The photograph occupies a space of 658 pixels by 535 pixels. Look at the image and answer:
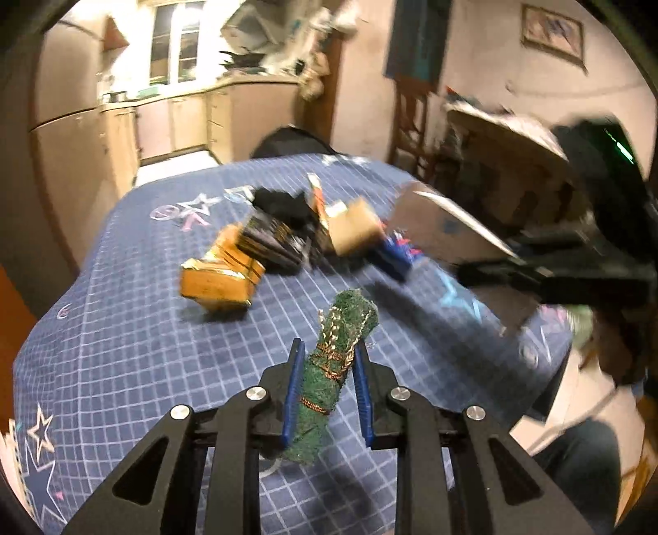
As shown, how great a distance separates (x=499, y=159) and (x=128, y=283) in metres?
1.312

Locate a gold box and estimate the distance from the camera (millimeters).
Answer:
[218,279], 183 millimeters

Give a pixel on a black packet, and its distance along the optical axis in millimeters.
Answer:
(267, 243), 228 millimeters

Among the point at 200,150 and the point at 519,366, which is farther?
the point at 200,150

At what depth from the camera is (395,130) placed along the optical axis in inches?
61.62

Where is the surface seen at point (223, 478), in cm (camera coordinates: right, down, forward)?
(-2.4, 4.6, 4.2)

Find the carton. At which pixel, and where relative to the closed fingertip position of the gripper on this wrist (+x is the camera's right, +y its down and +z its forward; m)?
[445,226], offset (0.086, -0.075, 0.039)

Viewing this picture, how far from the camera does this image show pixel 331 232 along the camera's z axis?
234mm

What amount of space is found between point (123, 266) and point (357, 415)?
0.904 ft

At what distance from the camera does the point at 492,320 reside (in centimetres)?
22.2

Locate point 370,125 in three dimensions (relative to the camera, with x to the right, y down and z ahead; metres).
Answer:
(0.289, -1.073, 1.482)

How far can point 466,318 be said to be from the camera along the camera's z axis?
22.1 centimetres

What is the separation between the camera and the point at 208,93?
176.7 cm

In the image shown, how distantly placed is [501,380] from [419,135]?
79.11 inches

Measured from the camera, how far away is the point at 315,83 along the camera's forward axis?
1.165 meters

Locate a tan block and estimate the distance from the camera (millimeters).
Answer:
(354, 230), 227 millimeters

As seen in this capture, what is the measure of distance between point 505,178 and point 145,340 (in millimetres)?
1608

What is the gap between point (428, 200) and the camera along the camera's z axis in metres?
0.170

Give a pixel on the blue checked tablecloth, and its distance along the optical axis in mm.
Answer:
(144, 349), 155 mm

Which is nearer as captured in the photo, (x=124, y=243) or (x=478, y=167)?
(x=124, y=243)

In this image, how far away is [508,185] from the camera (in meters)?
1.085

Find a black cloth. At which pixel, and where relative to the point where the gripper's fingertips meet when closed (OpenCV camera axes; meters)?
(280, 201), offset (-0.056, -0.128, 0.148)
